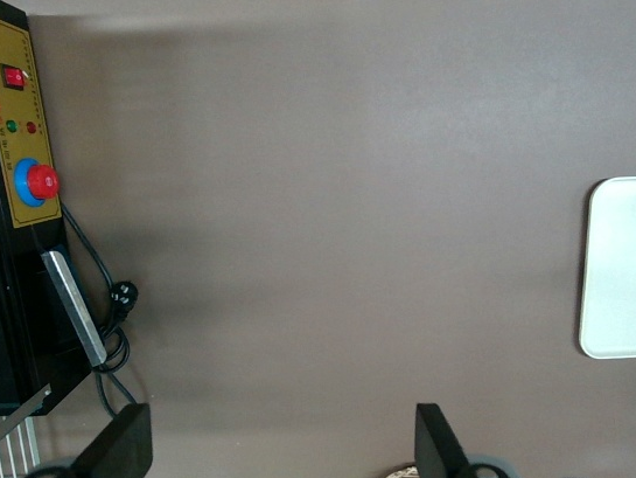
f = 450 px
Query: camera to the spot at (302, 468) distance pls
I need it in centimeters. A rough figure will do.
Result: Roughly 68 centimeters
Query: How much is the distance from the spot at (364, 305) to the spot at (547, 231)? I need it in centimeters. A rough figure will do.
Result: Roughly 27 centimeters
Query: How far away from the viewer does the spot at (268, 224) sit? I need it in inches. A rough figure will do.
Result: Roughly 24 inches
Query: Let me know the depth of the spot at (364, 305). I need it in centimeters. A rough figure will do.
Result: Roughly 63 centimeters
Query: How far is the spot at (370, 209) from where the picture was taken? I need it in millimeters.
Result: Roughly 601 millimeters
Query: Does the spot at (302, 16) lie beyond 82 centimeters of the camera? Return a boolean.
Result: False
